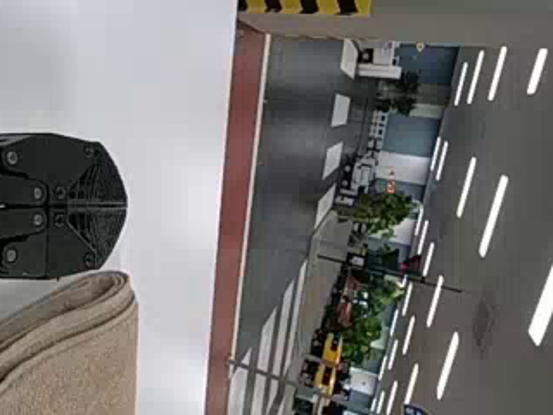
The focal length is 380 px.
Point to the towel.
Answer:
(69, 363)

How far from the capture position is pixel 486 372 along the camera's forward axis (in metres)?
4.809

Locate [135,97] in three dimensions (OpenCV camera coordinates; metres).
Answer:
(-0.122, -0.095, 0.315)

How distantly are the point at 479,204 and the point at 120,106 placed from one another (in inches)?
298.13

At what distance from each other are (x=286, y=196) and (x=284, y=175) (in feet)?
1.079

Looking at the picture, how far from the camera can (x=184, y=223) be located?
443mm

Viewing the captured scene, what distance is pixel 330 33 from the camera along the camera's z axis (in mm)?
2387

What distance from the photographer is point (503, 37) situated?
80.42 inches

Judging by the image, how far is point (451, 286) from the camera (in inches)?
294.58

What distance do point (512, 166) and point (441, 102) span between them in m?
8.129

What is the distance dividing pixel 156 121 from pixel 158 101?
0.77 inches

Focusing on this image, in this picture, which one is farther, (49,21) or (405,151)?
(405,151)

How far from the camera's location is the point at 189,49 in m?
0.377

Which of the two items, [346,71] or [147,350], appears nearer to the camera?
[147,350]

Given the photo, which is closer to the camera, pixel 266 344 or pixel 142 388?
pixel 142 388

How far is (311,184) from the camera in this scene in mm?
5871

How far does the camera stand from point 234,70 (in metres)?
2.455

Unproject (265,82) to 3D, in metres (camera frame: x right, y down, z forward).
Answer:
(-0.097, -1.033, 3.078)
